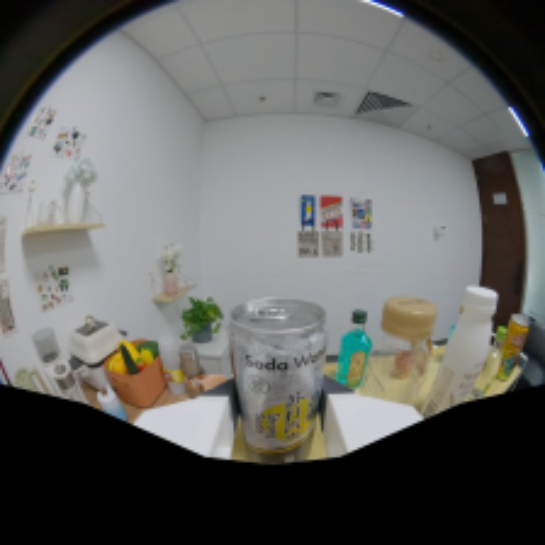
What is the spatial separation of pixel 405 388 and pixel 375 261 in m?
1.970

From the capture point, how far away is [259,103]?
1.472m

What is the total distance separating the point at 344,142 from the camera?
1683 mm

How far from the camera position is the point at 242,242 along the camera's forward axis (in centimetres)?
190.6

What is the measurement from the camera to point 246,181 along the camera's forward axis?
1.808m

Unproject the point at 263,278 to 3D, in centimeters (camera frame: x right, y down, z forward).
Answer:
(-7.9, 4.2, 195.0)

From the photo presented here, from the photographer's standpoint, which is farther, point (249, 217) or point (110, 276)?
point (249, 217)

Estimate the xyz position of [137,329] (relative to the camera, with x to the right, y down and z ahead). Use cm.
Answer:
(-76.1, 31.4, 99.3)

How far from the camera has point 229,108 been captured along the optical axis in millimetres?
1511

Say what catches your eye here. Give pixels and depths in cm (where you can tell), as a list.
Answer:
- white appliance (91,341)
- white bottle (470,334)
- tan-lidded jar (407,332): 10.4 cm
- silver can (278,378): 9.5 cm
- potted plant (200,319): 126.9 cm
- teal bottle (354,351): 21.8 cm

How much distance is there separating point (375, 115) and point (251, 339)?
2391mm

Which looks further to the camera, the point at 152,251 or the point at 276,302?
the point at 152,251

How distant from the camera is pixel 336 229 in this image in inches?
72.19

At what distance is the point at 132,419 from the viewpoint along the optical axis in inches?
16.49

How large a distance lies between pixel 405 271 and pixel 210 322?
1.853 m

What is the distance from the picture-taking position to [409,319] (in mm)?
102

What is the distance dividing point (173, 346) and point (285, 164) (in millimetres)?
1757

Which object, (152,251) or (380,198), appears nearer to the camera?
(152,251)
